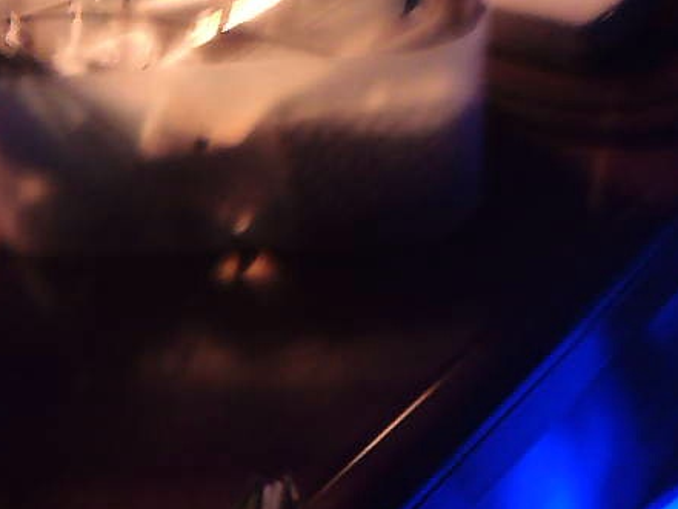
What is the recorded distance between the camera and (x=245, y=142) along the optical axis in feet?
0.864

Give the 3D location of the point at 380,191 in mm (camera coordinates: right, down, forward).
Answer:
(16, -25, 274)

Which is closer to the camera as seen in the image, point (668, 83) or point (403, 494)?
point (403, 494)

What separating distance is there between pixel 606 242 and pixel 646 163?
0.057 m

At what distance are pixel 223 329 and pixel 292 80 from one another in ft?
0.318

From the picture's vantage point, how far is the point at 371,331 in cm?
25.9

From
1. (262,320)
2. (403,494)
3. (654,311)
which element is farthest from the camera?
(654,311)

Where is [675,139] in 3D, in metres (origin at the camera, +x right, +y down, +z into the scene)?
(0.157, -0.054, 0.325)

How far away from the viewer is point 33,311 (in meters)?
0.286

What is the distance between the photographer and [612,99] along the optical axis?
0.356 m

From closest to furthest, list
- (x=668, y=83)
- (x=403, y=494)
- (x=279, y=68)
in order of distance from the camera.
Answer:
(x=403, y=494)
(x=279, y=68)
(x=668, y=83)

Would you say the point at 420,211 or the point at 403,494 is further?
the point at 420,211

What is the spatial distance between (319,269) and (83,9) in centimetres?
18.5

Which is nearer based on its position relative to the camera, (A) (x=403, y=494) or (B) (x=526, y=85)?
(A) (x=403, y=494)

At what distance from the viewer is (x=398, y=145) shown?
0.260m

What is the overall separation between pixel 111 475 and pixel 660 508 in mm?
880

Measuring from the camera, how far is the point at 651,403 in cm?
84.4

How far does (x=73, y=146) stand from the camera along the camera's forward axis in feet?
0.884

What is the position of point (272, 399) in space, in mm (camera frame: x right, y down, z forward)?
(-23, 49, 242)

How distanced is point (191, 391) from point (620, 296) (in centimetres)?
16.7

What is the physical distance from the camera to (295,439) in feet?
0.752

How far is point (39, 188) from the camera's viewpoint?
284 millimetres
